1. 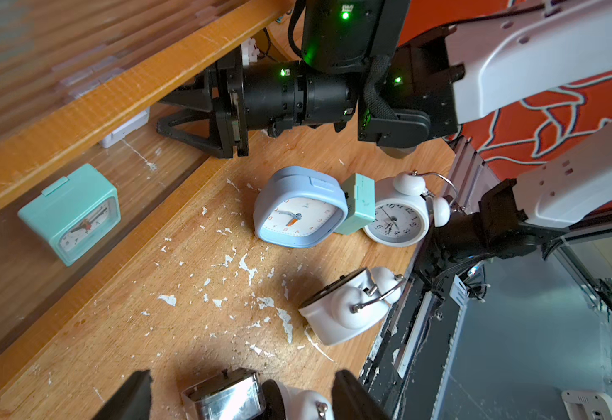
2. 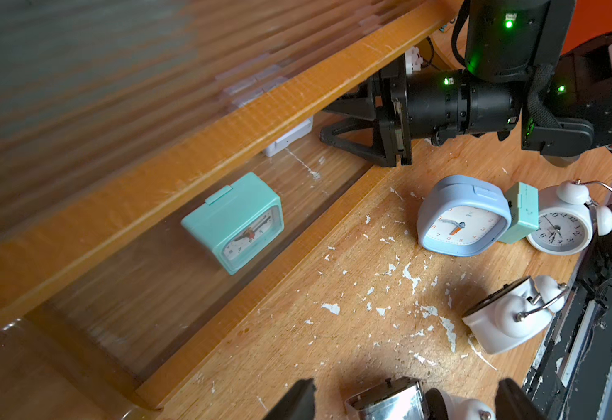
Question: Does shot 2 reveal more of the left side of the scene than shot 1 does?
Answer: yes

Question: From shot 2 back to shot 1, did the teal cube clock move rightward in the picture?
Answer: no

